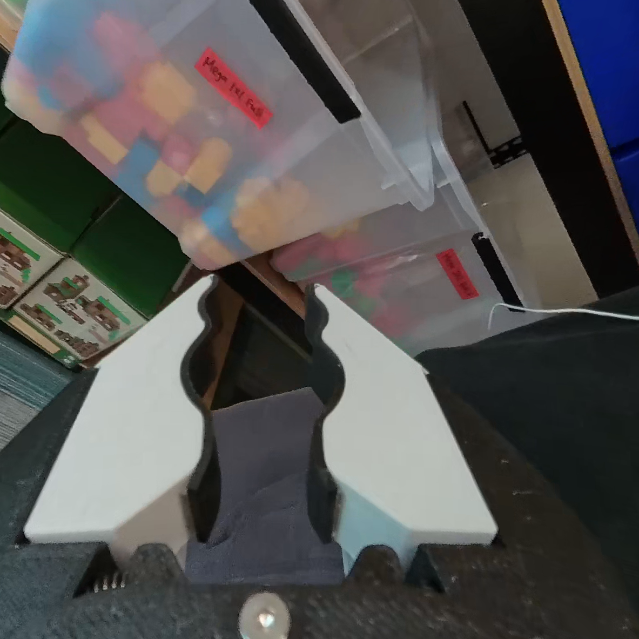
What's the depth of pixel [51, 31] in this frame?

0.372 meters

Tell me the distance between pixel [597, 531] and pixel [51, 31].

0.531 meters

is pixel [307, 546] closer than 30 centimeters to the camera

yes

